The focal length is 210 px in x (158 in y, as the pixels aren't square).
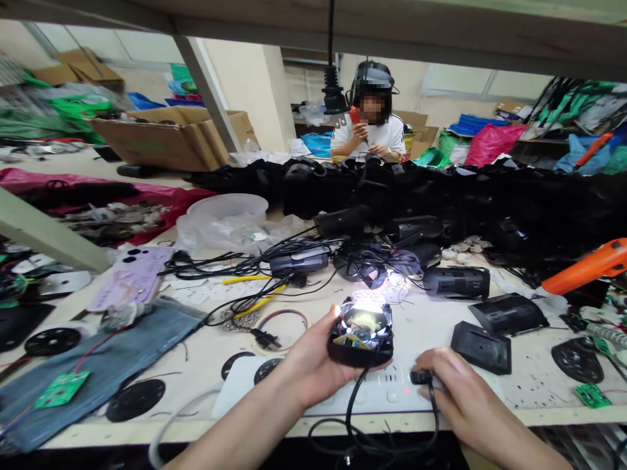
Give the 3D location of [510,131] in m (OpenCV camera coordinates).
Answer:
(1.861, -1.333, 1.549)

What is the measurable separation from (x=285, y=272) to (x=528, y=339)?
1.574ft

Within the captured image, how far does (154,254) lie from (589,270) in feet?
2.51

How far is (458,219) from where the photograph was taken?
0.49m

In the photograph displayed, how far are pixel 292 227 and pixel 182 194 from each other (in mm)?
385

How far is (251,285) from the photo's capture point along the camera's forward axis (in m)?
0.47

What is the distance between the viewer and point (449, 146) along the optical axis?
223.6cm

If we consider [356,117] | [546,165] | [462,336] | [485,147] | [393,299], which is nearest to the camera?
[462,336]

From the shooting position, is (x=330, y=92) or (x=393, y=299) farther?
(x=393, y=299)

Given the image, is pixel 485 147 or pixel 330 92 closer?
pixel 330 92

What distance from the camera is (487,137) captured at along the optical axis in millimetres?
1655

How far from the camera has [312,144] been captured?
1911 mm

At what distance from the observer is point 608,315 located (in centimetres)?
25.6

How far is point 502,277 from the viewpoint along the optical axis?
39.8cm

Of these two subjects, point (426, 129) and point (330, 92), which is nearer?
point (330, 92)

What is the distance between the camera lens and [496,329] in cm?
28.8

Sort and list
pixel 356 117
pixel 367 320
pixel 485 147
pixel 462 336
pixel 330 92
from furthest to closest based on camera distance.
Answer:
1. pixel 485 147
2. pixel 356 117
3. pixel 462 336
4. pixel 367 320
5. pixel 330 92

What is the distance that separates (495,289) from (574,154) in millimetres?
2767

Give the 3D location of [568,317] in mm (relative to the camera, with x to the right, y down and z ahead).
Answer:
(494, 221, 292)

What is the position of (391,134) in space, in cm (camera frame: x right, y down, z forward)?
(43.7, -75.6, 109.0)

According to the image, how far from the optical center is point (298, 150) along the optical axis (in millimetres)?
1897

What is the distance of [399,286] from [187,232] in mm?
466

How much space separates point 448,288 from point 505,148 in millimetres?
2464
